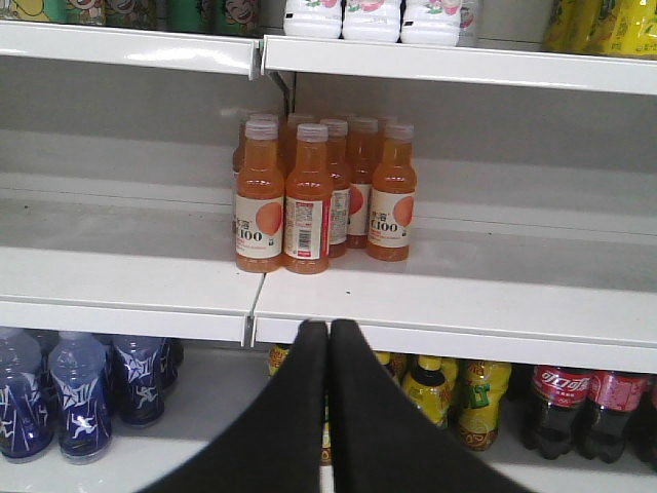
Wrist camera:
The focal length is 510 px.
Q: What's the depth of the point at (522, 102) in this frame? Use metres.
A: 0.817 metres
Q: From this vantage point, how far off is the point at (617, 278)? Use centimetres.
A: 73.8 centimetres
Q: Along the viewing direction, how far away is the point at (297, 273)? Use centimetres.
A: 68.1 centimetres
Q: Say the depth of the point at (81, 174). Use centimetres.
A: 87.7 centimetres
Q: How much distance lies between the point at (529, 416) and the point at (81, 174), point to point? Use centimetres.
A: 83.7 centimetres
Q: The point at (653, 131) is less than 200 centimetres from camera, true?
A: yes
